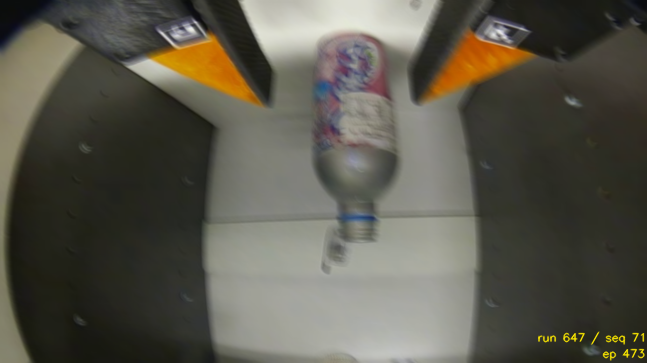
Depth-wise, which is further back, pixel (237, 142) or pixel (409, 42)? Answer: Pixel (237, 142).
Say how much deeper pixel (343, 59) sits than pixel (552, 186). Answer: 5.3 cm.
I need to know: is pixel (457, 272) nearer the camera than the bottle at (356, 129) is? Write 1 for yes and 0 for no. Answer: 0
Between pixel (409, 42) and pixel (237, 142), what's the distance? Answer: 26.3 cm.
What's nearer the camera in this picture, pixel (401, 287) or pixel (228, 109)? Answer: Pixel (401, 287).
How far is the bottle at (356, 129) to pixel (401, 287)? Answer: 22.0 cm.
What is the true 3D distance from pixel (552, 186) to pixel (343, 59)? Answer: 17.7 cm.
